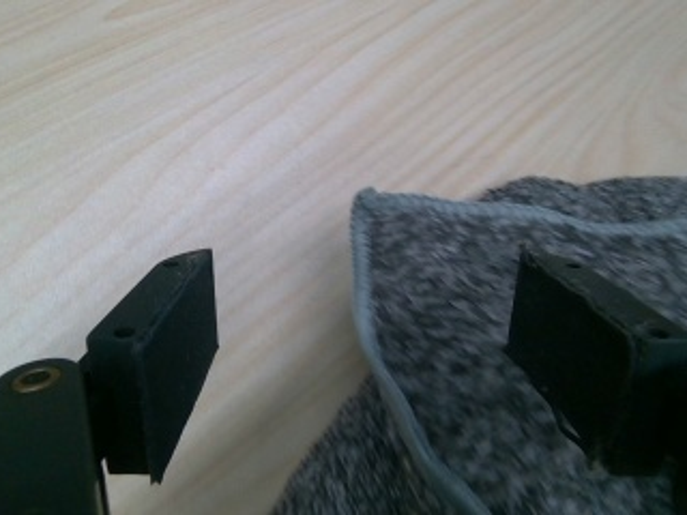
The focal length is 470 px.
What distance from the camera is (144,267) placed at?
0.15 meters

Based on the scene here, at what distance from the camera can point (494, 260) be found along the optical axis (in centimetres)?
16.9

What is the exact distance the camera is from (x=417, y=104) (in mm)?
199

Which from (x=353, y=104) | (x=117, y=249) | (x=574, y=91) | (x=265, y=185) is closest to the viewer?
(x=117, y=249)

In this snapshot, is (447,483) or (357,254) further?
(357,254)

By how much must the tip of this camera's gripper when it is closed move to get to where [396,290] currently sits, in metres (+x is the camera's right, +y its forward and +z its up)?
(0.012, 0.046, -0.004)

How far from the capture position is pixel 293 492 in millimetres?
131

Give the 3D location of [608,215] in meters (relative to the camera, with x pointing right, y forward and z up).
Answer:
(0.105, 0.188, 0.017)

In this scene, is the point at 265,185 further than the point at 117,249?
Yes

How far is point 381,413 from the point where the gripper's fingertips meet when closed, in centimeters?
4.2

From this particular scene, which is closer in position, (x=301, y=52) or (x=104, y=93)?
(x=104, y=93)

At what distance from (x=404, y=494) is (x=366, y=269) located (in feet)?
0.23

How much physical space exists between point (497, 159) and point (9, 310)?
0.18 metres

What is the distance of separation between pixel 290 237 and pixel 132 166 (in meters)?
0.06

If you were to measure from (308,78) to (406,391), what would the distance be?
0.13 metres

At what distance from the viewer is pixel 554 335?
88 mm

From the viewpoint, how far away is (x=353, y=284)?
0.501 feet

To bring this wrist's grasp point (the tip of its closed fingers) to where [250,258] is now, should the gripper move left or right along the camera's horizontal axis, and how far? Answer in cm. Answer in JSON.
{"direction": "left", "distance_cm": 3.7}

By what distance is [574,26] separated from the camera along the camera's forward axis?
0.791 ft

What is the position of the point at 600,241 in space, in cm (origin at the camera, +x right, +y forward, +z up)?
(9.7, 17.9, 0.6)

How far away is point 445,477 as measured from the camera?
0.393 feet

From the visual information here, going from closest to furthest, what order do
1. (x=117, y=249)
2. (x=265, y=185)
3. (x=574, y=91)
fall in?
(x=117, y=249) < (x=265, y=185) < (x=574, y=91)

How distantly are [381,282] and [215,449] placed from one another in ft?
0.24

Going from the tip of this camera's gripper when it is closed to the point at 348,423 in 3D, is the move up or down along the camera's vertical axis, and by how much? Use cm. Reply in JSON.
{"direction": "down", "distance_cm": 4.0}

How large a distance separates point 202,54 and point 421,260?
119 mm

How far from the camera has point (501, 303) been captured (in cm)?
16.3

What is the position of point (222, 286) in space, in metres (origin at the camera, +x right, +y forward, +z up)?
(-0.040, 0.151, -0.009)
